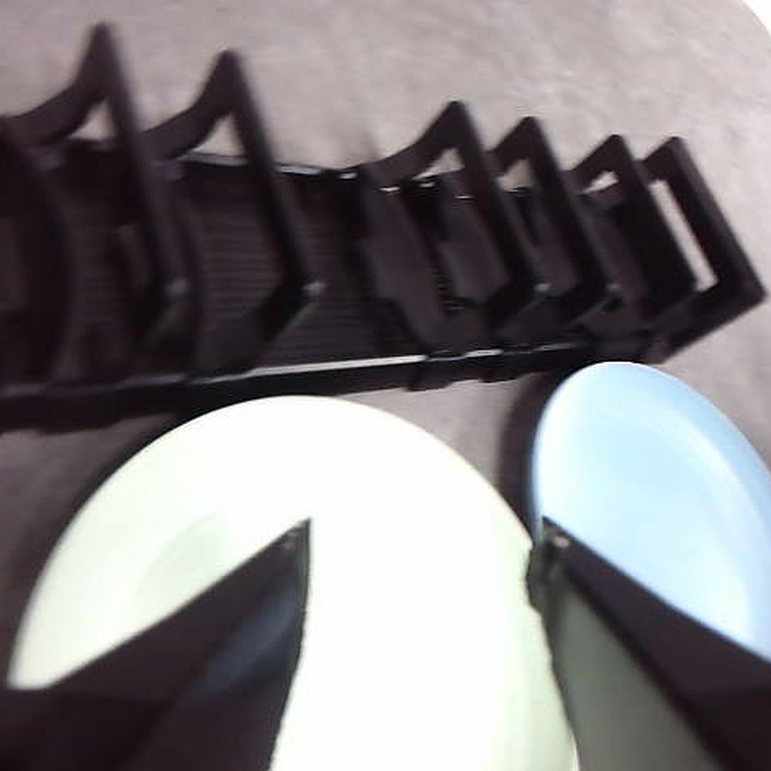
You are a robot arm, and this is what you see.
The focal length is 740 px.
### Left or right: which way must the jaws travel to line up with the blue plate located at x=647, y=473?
right

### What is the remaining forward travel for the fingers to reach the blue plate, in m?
0.276 m

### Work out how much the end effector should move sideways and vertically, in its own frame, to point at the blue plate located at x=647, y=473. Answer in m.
right by 0.125 m, then down by 0.120 m

